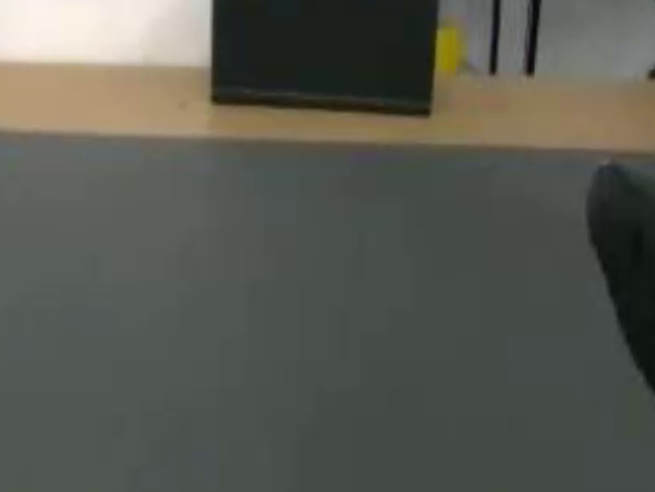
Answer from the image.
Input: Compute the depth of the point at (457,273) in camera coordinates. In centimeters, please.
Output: Approx. 42.5 centimeters
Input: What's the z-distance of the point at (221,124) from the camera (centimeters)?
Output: Approx. 63.6 centimeters
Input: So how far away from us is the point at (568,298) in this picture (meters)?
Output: Approx. 0.410 meters
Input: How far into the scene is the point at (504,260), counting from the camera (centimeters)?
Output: Approx. 44.5 centimeters
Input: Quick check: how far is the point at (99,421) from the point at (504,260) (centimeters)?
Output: Approx. 23.6 centimeters
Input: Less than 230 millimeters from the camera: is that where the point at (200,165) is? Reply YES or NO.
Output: NO
